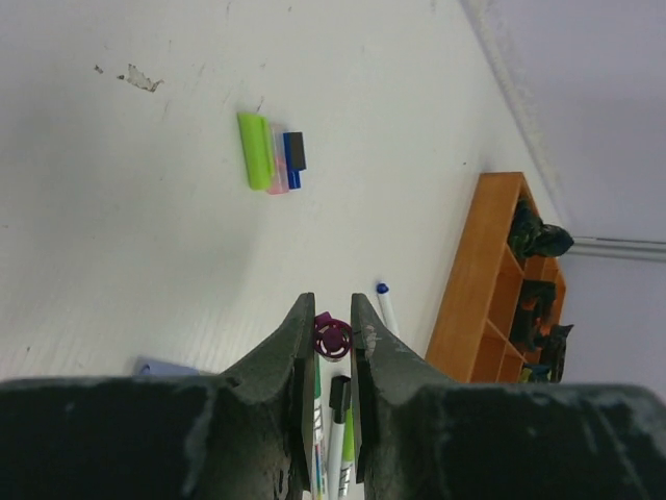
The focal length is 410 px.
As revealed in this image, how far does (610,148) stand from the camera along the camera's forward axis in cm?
55.9

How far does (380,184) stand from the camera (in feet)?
1.058

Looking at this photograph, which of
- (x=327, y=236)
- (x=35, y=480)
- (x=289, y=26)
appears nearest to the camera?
(x=35, y=480)

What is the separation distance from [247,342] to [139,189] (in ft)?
0.340

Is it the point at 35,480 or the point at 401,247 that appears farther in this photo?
the point at 401,247

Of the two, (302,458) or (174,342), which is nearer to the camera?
(302,458)

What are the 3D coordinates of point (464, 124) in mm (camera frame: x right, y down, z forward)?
(133, -133, 430)

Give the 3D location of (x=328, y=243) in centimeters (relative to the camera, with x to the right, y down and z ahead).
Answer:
(-0.8, -0.4, 28.2)

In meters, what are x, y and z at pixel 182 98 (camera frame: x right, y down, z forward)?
(-0.074, -0.072, 0.191)

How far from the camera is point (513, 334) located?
1.550 feet

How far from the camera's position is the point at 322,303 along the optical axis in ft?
0.926

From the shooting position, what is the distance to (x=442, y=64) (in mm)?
381

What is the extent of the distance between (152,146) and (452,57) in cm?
32.0

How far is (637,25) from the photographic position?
0.377 metres

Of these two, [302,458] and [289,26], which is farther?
[289,26]

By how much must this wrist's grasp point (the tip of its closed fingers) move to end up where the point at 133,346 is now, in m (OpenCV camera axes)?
(-0.092, 0.025, 0.035)

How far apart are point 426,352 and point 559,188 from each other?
0.466 meters

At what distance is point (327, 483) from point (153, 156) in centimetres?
25.8

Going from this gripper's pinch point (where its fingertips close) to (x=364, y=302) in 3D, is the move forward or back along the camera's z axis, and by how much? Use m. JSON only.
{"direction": "back", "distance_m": 0.021}

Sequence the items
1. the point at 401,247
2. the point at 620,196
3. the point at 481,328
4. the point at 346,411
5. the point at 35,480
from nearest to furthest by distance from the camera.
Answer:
the point at 35,480
the point at 346,411
the point at 401,247
the point at 481,328
the point at 620,196

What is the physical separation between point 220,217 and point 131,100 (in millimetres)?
67

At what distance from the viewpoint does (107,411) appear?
1.28 inches

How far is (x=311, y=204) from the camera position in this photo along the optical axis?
265mm

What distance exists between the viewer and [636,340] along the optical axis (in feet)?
2.492

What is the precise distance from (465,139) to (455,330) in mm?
203

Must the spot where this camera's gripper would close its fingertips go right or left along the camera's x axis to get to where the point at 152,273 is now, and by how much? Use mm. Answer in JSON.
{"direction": "left", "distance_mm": 85}

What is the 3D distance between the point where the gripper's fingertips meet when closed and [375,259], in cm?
18.1
